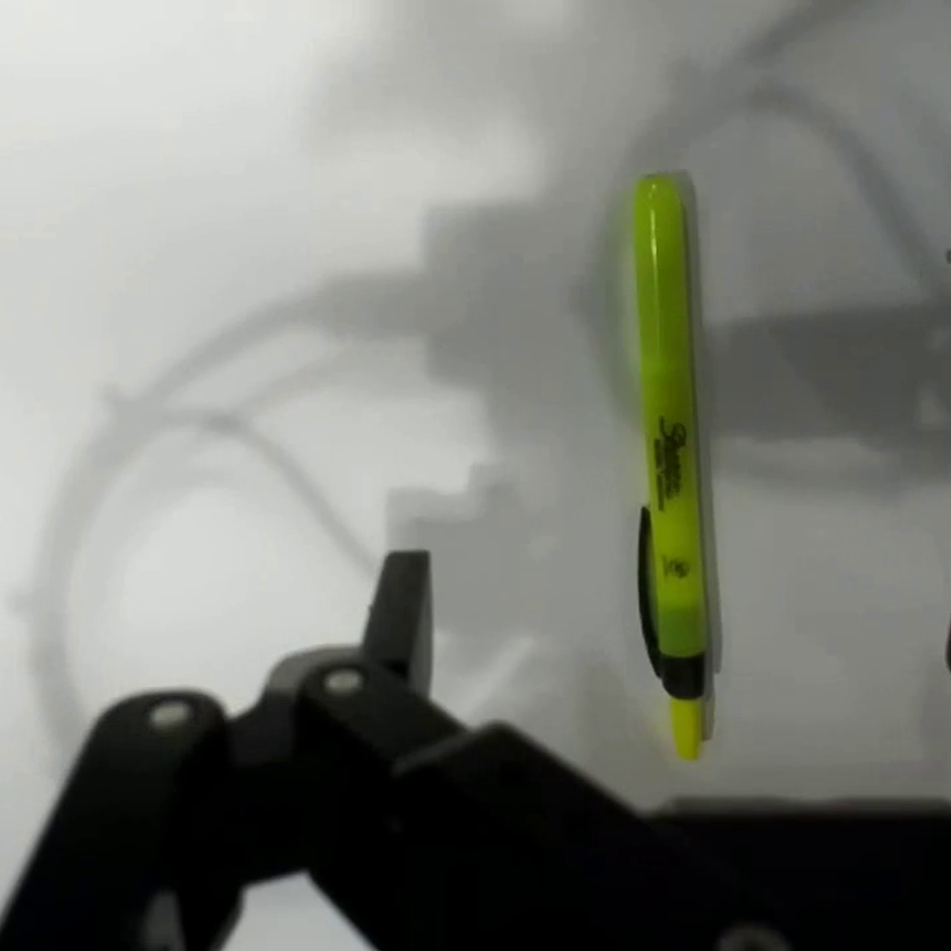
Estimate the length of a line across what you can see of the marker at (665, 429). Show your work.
True size ~ 15.9 cm
Edges: (655, 176), (678, 755)
Apparent size = sqrt((678 - 655)**2 + (755 - 176)**2) = 579 px
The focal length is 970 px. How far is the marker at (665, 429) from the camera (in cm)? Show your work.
Distance = focal length * true size / apparent size = 970 * 15.9 / 579 = 26.6 cm
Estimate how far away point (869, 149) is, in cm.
23.3
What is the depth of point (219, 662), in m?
0.270
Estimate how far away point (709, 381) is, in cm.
24.9
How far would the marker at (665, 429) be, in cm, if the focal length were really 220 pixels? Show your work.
Distance = focal length * true size / apparent size = 220 * 15.9 / 579 = 6.0 cm
